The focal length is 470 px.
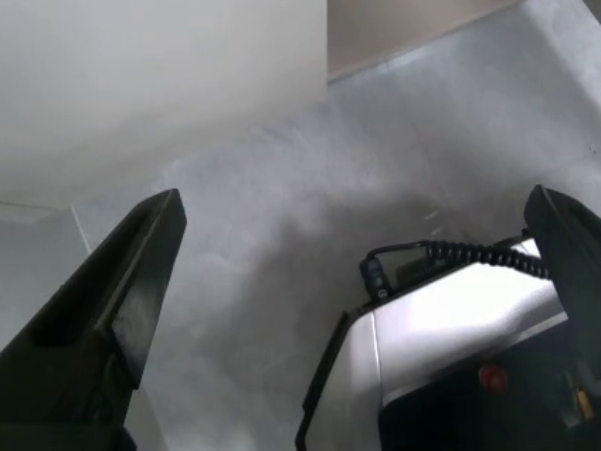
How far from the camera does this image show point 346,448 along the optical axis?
0.474 m

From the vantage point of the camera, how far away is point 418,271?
19.47 inches

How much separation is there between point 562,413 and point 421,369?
0.149 meters

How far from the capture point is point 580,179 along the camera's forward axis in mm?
675

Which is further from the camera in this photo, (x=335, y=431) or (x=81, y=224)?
(x=81, y=224)

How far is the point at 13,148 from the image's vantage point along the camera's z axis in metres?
0.395

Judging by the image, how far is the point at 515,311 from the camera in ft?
1.520

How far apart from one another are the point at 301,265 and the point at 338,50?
0.315 meters

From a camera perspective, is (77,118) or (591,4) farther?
(591,4)

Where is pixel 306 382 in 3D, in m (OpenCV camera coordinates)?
(0.011, 0.243, 0.712)

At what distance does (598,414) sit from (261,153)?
0.540 meters

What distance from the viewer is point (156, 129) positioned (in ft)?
1.613

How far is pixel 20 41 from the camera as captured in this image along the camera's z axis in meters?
0.275

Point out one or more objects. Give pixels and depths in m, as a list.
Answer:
- grey floor (282, 149): 0.706 m

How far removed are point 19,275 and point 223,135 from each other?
0.298 metres

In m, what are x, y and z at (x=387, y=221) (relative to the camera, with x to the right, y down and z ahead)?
(0.135, -0.006, 0.701)

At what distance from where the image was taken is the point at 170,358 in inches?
28.34

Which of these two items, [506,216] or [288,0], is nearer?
[288,0]
